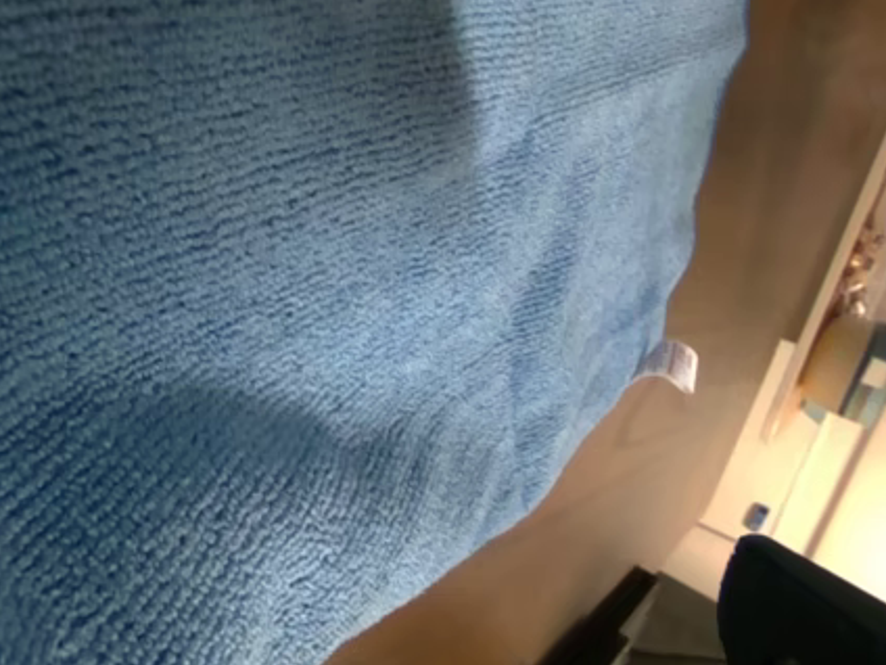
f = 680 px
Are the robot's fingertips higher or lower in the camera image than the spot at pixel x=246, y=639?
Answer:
higher
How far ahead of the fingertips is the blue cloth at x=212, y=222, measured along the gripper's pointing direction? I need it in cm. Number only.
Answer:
2.2
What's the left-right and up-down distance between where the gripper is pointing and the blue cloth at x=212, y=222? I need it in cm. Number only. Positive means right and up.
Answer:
[-2.6, +4.3]
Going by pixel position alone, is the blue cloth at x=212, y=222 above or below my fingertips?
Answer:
above
